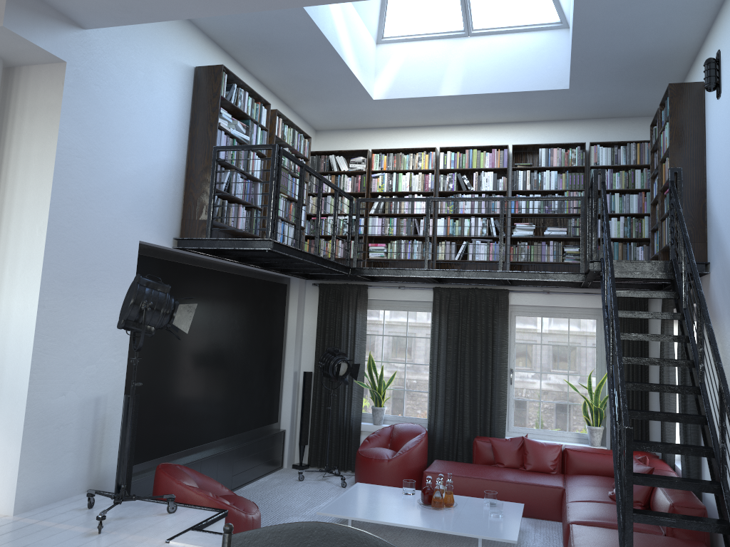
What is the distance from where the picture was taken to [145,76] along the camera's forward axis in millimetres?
5181

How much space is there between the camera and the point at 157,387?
5.59 metres

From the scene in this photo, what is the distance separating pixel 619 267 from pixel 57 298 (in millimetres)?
4472

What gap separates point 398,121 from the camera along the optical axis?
8.27m

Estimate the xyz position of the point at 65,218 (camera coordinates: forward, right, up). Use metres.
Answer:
(4.37, -2.07, 0.21)

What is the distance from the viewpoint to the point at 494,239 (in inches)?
309

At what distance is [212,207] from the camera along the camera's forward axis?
219 inches

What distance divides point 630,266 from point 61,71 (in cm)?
474

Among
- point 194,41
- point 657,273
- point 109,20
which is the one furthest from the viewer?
point 194,41

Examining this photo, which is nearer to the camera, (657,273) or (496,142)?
(657,273)

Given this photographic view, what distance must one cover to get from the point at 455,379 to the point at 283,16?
15.2ft

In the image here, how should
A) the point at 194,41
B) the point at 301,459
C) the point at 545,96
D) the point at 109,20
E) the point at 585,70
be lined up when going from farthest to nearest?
the point at 301,459 > the point at 545,96 > the point at 585,70 > the point at 194,41 > the point at 109,20

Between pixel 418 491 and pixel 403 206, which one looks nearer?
pixel 418 491

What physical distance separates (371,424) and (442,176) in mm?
3287

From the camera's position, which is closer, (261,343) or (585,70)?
(585,70)

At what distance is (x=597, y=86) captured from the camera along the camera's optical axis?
679 cm

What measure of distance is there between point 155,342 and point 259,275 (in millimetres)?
2090

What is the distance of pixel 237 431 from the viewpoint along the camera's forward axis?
23.0ft

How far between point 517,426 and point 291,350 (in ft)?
9.78

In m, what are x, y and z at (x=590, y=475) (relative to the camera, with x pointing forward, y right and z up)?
(6.75, 2.41, -2.43)

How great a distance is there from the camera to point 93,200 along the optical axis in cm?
462

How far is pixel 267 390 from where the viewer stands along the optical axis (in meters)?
7.75

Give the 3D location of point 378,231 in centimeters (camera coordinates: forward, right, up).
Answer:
(812, 17, 22)
